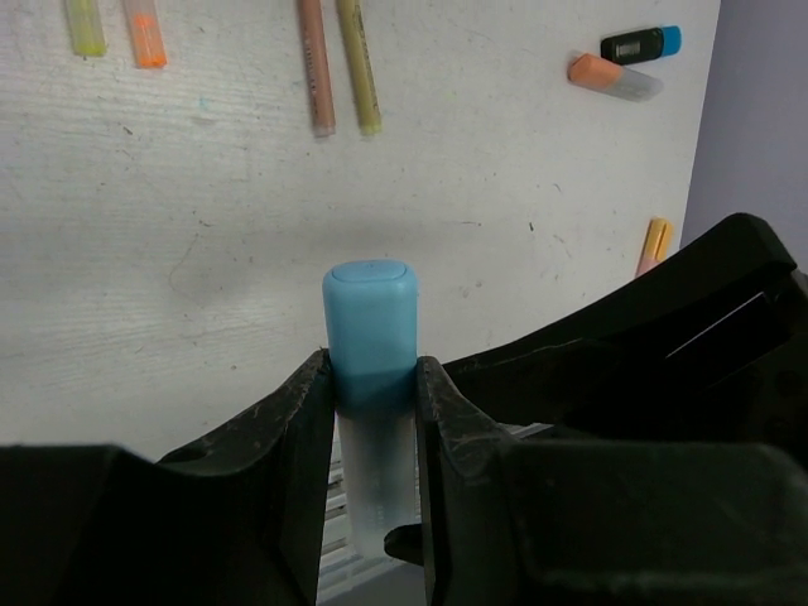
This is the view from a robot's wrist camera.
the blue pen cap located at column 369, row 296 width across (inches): 0.9
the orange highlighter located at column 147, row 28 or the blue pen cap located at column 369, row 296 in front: blue pen cap
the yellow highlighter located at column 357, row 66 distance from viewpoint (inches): 11.6
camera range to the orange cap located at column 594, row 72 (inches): 15.9
